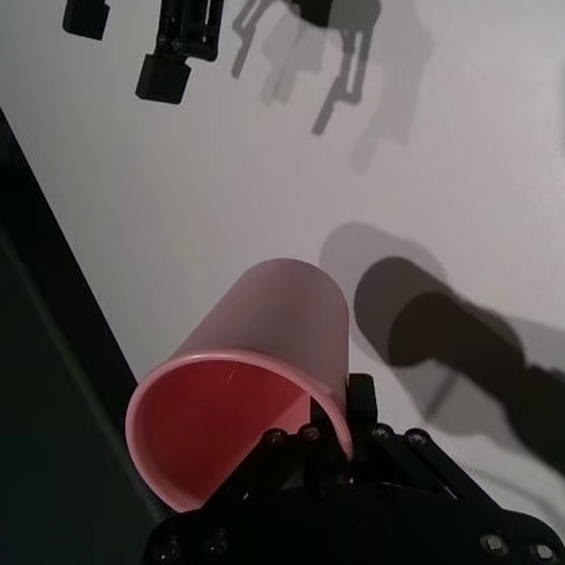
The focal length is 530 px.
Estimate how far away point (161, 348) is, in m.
0.433
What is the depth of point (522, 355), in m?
0.245
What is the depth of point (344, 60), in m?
0.298
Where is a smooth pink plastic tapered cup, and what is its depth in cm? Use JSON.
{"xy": [269, 349], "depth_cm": 14.2}
